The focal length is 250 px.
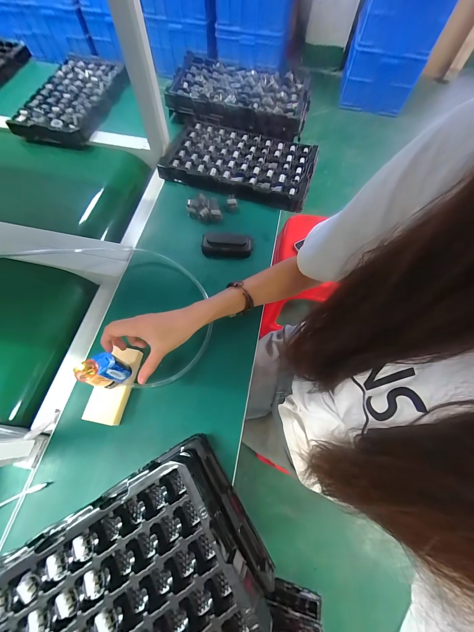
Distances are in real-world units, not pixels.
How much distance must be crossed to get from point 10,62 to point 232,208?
0.92 meters

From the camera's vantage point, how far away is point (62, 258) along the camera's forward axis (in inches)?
20.59

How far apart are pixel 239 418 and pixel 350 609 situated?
949 millimetres

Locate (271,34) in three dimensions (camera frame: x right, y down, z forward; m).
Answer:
(0.263, -2.166, 1.932)

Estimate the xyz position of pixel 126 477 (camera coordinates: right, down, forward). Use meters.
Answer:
(-0.167, 0.244, 0.379)

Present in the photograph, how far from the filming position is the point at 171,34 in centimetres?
186.1

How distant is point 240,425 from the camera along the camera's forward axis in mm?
419

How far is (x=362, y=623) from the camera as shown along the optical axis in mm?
794

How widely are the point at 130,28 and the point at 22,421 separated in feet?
2.62

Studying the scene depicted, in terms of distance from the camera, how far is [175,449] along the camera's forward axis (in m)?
0.39

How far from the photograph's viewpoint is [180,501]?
1.036 ft

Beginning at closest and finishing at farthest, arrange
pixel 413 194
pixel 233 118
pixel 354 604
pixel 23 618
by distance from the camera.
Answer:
pixel 413 194, pixel 23 618, pixel 233 118, pixel 354 604

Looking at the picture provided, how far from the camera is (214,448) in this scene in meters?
0.40

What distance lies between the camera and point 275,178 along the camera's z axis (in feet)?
1.98

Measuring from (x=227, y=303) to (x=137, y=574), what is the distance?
1.165 feet

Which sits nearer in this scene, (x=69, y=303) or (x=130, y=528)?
(x=130, y=528)

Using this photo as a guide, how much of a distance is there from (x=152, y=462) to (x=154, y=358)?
162mm

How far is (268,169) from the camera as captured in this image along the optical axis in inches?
24.17

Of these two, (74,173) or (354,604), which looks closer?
(74,173)

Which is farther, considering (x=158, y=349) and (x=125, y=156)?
(x=125, y=156)

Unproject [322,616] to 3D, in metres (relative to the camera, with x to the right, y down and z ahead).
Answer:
(0.285, 1.007, 0.841)

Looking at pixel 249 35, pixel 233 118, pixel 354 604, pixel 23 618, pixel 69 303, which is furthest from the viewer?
pixel 249 35

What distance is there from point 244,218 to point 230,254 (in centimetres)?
11.3
